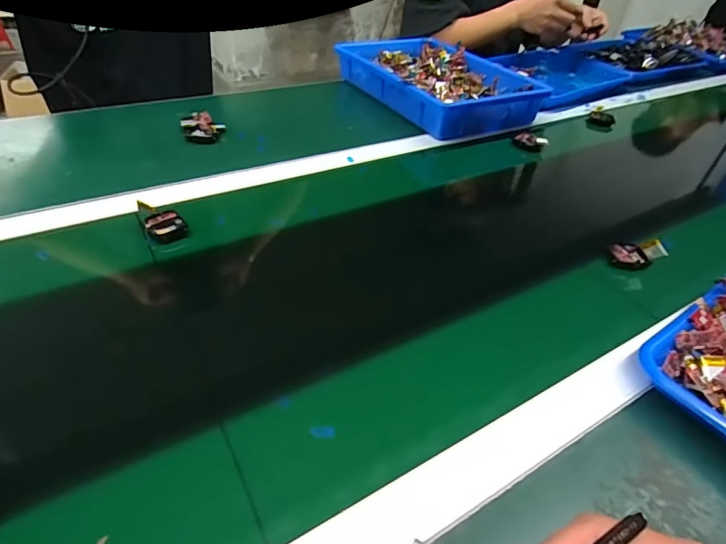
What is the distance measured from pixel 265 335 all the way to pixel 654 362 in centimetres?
134.4

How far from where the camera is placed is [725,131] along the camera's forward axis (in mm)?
1375

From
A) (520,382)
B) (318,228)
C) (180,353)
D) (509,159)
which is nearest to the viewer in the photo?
(520,382)

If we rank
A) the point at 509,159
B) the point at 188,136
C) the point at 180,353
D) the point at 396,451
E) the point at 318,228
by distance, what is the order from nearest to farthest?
the point at 396,451 → the point at 188,136 → the point at 509,159 → the point at 180,353 → the point at 318,228

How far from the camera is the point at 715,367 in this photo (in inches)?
13.81

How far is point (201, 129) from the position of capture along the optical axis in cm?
65.5

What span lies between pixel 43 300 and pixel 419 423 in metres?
0.68

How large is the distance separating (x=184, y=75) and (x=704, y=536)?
1039 millimetres

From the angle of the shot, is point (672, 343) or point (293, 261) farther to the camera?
point (293, 261)

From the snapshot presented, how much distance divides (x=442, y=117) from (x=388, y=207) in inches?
31.70

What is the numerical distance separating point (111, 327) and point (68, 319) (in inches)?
2.96

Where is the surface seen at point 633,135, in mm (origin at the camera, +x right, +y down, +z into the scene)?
(1085, -549, 1760)

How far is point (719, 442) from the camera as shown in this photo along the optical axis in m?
0.34

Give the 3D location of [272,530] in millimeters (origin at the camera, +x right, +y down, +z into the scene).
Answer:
(-56, 160, 272)

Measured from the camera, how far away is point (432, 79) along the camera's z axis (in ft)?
2.69

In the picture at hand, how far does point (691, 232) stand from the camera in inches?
28.55

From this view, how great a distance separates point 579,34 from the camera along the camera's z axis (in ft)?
3.21

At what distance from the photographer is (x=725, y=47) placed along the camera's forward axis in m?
1.20

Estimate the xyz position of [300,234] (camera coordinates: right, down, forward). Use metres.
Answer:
(-0.217, -0.130, 1.524)

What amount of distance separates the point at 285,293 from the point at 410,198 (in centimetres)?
54.7

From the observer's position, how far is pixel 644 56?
1.07 metres

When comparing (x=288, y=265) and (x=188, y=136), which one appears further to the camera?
(x=288, y=265)

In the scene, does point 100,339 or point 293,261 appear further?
point 293,261
